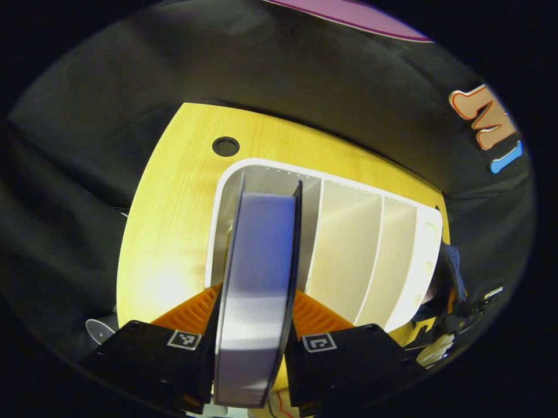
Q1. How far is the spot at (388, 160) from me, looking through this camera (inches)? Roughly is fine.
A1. 20 in

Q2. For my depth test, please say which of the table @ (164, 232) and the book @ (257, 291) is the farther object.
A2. the table

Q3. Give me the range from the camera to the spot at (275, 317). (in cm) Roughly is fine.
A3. 9 cm

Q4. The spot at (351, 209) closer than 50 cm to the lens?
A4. yep

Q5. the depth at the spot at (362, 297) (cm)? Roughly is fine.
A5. 17 cm

